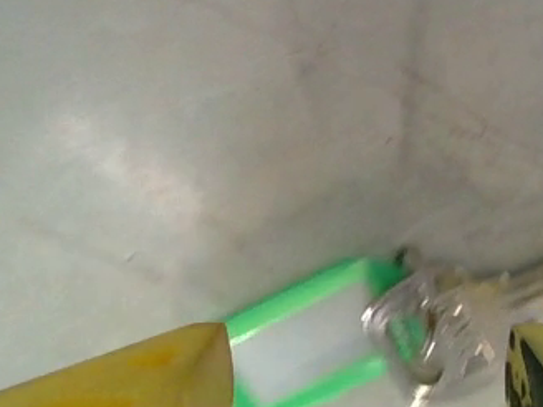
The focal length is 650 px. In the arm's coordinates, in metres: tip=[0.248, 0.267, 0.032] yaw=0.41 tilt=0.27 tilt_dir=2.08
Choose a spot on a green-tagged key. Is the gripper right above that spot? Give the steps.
Green-tagged key: at (439, 333)
Going straight down, the gripper lands at: (371, 292)
Error right in the image ≈ 0.012 m
Error up in the image ≈ -0.007 m
Image right, in the arm's axes = (cos(yaw), sin(yaw)) = (cos(0.41), sin(0.41)) = (0.917, 0.399)
Image up, in the arm's axes = (-sin(yaw), cos(yaw)) = (-0.399, 0.917)
Move = error right × image right + error up × image up = 0.012 × (0.917, 0.399) + (-0.007) × (-0.399, 0.917) = (0.014, -0.002) m
New position = tip + move = (0.248, 0.267) + (0.014, -0.002) = (0.262, 0.265) m
Distance to move = √(0.014² + (-0.002)²) = 0.014 m
Lined up (within 0.02 m)? 0.014 < 0.02, so yes
